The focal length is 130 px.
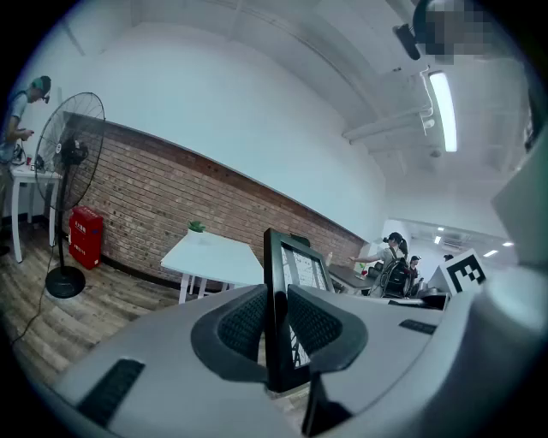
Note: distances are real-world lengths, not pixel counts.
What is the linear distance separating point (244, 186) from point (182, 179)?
0.636m

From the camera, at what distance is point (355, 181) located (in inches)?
77.89

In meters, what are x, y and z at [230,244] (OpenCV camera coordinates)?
(-0.433, 0.223, 1.188)

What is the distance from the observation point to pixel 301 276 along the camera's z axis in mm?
135

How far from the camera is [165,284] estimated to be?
43.31 inches

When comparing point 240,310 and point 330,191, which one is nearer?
point 240,310

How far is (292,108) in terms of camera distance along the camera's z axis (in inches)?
51.28

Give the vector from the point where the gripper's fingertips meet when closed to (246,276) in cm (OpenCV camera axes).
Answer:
(-18.0, 26.8, 59.1)

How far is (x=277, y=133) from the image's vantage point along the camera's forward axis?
1.287 metres

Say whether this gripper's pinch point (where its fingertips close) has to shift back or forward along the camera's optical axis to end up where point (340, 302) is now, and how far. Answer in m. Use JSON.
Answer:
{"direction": "back", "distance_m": 0.038}

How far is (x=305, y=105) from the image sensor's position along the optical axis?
4.485 feet

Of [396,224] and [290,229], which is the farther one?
[396,224]

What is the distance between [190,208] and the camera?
45.47 inches

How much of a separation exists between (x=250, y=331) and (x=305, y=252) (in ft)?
0.331

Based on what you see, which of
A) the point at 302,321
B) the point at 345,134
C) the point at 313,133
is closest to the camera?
the point at 302,321

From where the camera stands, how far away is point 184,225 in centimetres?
114.8

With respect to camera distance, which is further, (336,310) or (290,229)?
(290,229)

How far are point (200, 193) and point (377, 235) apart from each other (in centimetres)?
354.9

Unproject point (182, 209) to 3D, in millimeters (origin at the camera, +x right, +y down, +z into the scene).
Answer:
(-925, -118, 1122)

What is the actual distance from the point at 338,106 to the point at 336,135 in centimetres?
48.5

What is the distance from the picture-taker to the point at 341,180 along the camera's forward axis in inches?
71.18

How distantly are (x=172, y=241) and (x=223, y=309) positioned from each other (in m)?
1.471

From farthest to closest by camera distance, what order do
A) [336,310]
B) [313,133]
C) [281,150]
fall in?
[313,133], [281,150], [336,310]

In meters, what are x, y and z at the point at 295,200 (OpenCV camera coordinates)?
(0.234, -0.244, 1.525)

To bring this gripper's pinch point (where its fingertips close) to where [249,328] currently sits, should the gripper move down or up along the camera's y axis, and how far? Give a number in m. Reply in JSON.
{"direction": "down", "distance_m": 0.025}

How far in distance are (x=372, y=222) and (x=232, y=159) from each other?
286.2cm

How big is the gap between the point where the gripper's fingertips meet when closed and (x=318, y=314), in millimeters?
45
